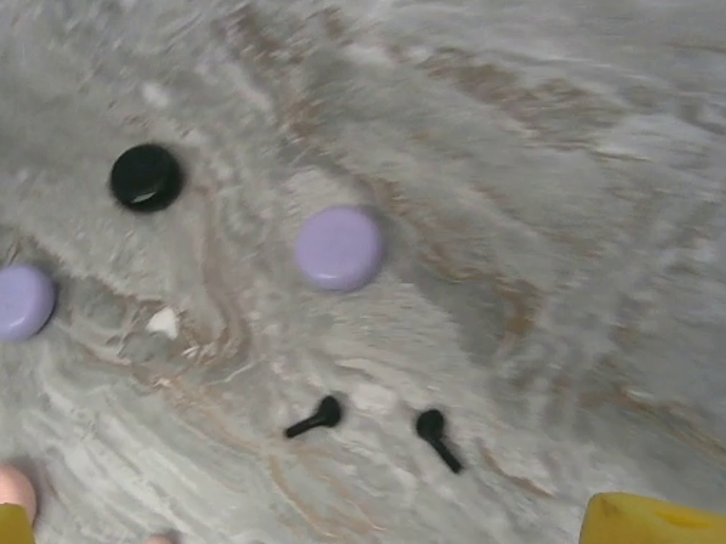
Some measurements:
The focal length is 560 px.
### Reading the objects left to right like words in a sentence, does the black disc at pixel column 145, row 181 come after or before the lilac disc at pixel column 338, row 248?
before

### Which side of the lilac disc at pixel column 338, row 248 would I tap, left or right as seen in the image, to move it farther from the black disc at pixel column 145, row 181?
left

